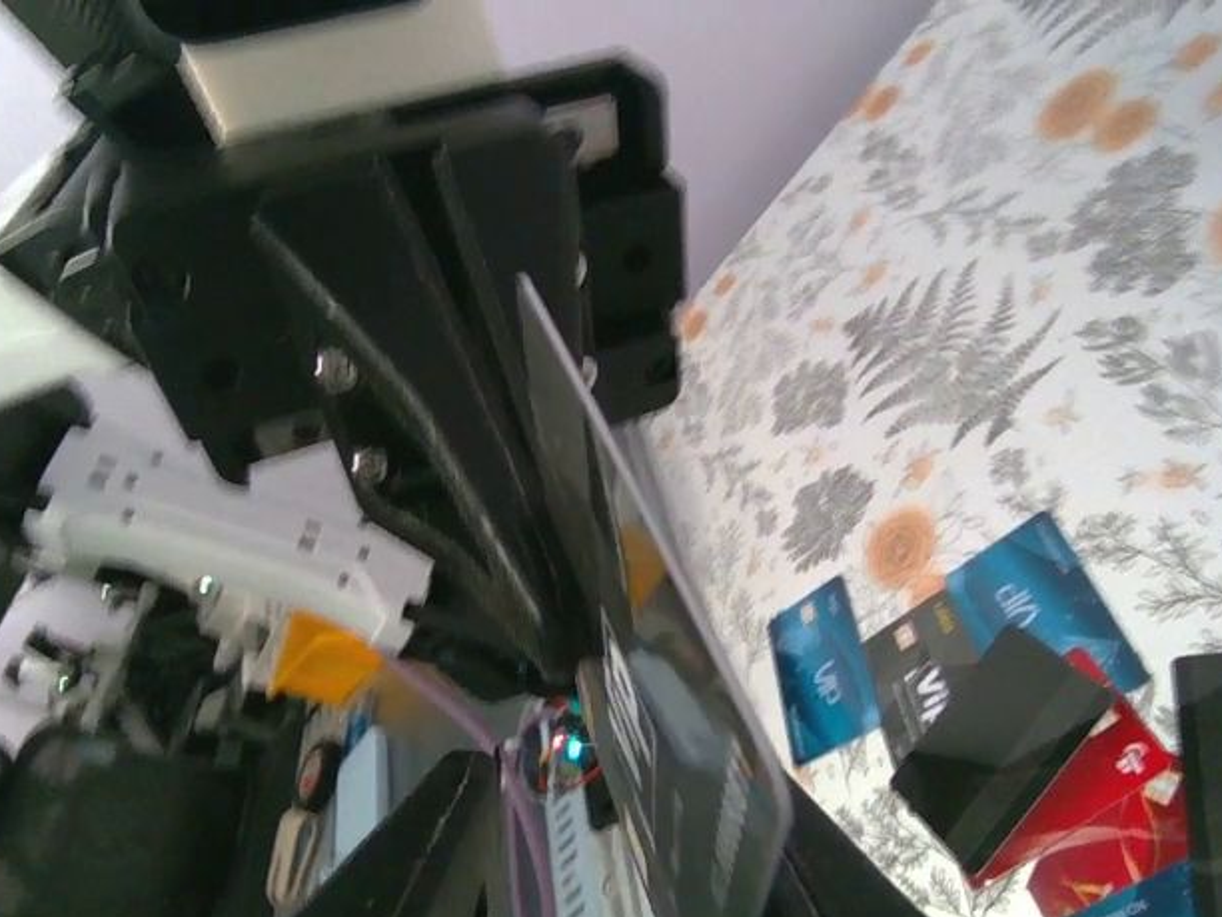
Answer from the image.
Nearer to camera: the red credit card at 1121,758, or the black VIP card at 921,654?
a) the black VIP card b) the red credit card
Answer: b
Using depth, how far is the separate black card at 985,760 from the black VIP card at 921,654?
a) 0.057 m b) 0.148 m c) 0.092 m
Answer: a
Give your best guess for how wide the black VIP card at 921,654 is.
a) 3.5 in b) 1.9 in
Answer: b
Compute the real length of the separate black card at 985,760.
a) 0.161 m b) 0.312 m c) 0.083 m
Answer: c
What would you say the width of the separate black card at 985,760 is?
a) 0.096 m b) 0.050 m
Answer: b
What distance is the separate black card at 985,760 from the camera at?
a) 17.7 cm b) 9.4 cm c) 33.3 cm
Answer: c
